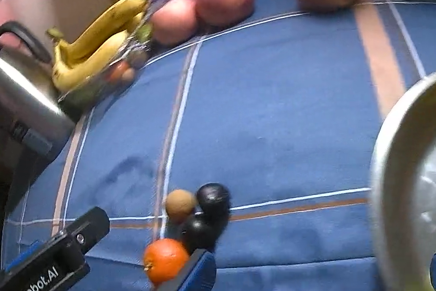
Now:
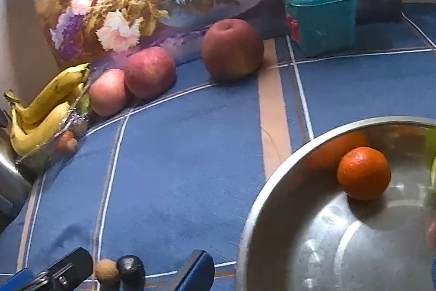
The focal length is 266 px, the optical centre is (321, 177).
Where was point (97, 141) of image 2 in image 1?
[161, 69]
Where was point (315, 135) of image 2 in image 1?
[427, 71]
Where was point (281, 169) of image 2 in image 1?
[409, 95]
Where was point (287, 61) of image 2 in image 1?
[381, 0]
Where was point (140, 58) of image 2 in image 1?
out of view
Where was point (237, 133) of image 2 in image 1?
[340, 60]
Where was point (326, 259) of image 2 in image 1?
out of view
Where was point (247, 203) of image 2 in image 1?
[356, 131]
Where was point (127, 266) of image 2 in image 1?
[210, 196]
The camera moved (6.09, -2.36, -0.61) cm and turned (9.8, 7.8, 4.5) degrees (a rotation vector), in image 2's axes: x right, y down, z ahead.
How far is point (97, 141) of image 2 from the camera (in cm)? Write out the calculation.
In image 1: (161, 69)
Lens distortion: too large to triangulate
Depth ≈ 27.1 cm
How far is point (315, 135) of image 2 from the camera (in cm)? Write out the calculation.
In image 1: (427, 71)
Lens distortion: too large to triangulate
Depth ≈ 24.1 cm
